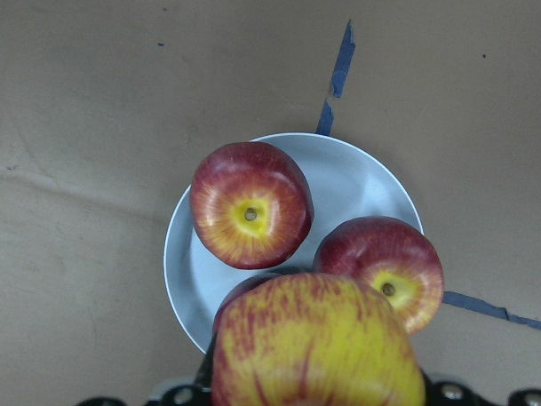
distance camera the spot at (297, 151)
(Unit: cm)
About 28.3cm.
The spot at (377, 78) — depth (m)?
0.289m from the camera.
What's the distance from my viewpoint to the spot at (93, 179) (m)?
Maybe 0.303m.
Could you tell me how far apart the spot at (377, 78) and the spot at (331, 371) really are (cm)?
I get 23.4cm.
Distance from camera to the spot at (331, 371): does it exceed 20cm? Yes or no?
No
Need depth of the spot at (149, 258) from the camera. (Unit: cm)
It's about 31.0cm away.
